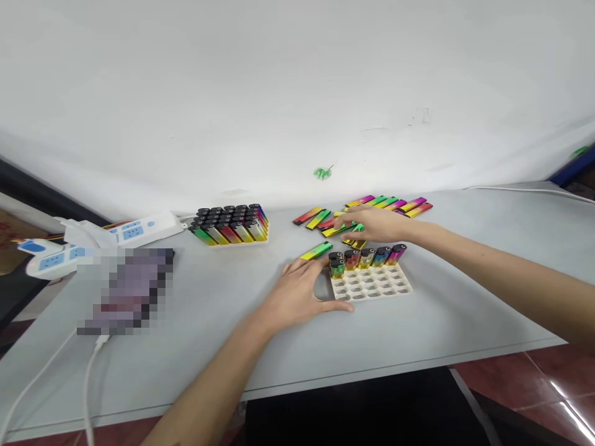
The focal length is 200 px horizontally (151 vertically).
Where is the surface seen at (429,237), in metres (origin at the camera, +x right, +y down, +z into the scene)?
(0.175, 0.026, 0.240)

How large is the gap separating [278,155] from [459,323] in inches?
18.22

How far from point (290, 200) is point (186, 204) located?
23.6cm

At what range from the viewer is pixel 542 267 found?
175 millimetres

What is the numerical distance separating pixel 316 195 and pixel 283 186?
0.079 m

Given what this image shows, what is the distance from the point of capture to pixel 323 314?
258mm

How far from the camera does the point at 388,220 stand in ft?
0.906

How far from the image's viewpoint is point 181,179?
17.91 inches

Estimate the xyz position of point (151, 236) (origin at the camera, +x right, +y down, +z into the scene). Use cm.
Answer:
(-28.9, 3.6, 44.0)

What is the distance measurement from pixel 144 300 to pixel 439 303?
47.9cm

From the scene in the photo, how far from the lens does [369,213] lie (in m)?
0.302

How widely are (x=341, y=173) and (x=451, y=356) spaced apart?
1.392 feet

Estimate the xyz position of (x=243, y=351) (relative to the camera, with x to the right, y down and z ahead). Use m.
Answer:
(-0.058, 0.191, 0.230)

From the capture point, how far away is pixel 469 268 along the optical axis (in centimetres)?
21.1

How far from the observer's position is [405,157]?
14.87 inches

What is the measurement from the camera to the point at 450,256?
8.83 inches

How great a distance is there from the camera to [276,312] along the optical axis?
0.826 feet

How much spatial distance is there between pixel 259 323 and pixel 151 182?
444 millimetres
